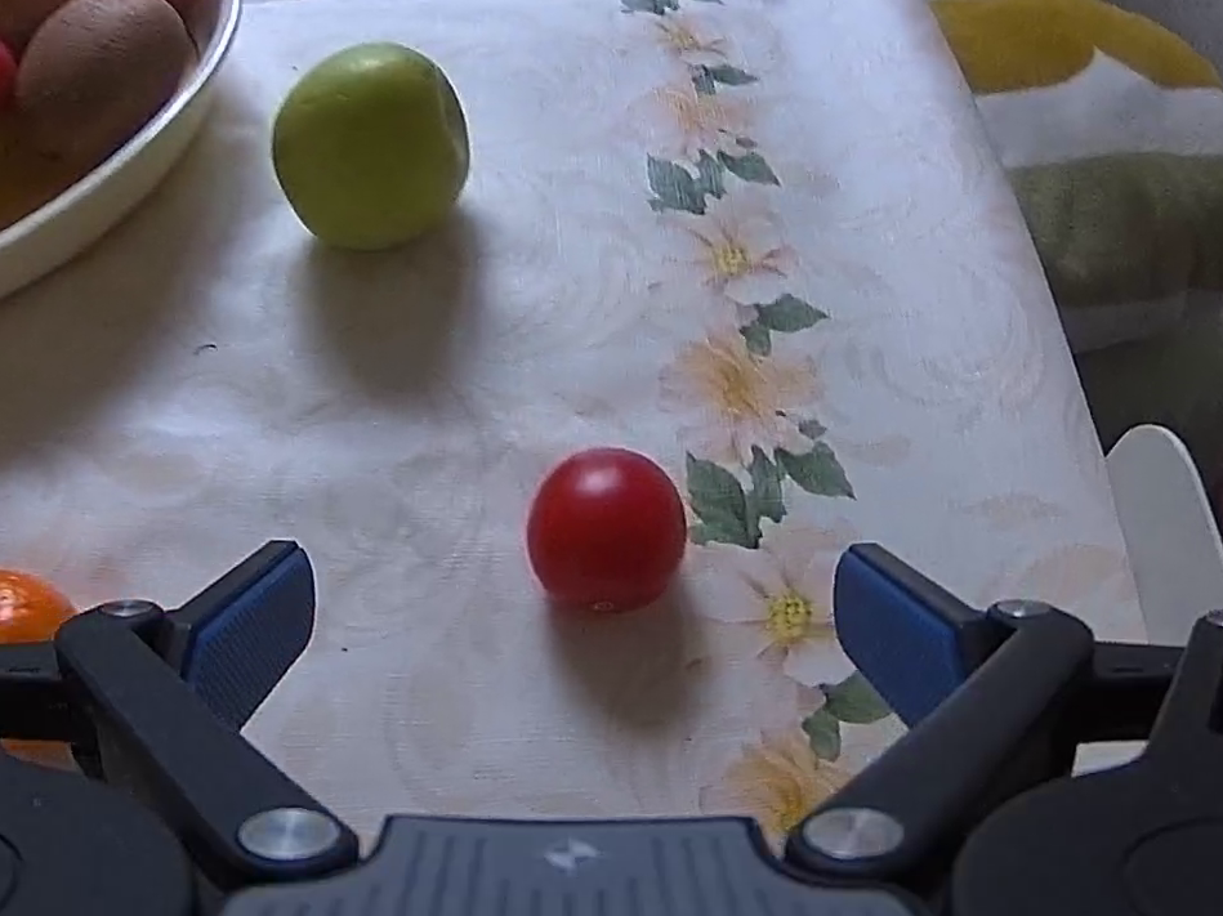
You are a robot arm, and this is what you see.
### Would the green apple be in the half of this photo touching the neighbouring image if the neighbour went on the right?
No

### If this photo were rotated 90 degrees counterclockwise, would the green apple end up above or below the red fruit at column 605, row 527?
Below

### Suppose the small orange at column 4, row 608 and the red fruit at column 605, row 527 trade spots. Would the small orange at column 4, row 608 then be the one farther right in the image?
Yes

